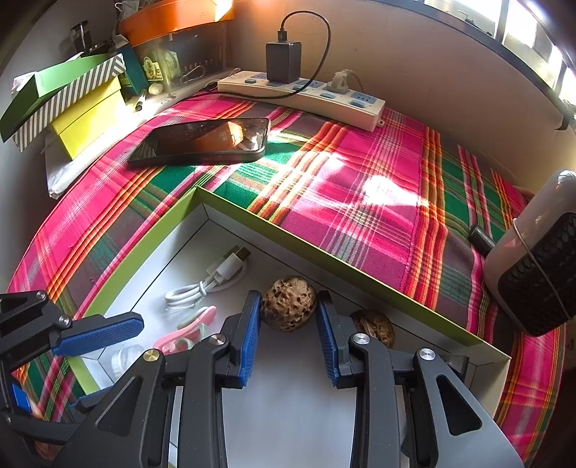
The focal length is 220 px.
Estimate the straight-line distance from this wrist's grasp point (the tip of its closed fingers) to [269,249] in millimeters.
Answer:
35

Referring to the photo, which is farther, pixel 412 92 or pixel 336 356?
pixel 412 92

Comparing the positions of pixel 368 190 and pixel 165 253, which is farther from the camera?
pixel 368 190

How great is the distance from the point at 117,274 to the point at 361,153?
0.23m

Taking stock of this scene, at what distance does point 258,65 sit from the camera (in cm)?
38.1

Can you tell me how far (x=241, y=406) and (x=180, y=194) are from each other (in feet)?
0.55

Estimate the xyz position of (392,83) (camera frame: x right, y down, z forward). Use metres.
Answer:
(0.183, -0.273, 0.278)

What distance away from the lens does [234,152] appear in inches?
7.46

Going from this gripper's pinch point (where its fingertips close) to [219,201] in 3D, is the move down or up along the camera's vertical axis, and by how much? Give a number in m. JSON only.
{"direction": "up", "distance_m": 0.061}

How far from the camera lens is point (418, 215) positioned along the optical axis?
16.9 centimetres

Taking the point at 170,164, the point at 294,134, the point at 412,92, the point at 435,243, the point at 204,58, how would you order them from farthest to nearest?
the point at 204,58 → the point at 412,92 → the point at 294,134 → the point at 170,164 → the point at 435,243

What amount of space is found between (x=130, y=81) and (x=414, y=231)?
0.60 metres

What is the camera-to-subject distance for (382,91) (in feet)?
0.98

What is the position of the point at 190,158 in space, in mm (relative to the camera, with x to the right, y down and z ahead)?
(-94, -81, 193)

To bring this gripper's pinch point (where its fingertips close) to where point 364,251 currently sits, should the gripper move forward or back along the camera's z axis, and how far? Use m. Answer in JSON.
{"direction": "forward", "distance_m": 0.020}

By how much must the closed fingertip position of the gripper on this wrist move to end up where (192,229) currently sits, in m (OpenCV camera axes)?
(-0.067, -0.045, 0.018)

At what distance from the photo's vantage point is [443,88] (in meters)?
0.23

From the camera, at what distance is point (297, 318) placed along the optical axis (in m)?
0.10

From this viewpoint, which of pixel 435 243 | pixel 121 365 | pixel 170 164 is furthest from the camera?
pixel 170 164

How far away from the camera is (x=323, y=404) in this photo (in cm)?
9.7

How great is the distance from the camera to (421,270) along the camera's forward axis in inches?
5.63

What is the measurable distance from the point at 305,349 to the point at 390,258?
3.42 inches

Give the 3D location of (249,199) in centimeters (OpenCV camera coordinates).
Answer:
(-2.9, -3.3, 17.1)

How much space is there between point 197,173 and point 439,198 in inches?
9.48

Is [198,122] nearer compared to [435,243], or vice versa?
[435,243]

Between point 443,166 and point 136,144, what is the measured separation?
398 mm

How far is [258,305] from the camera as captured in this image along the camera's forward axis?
0.11 metres
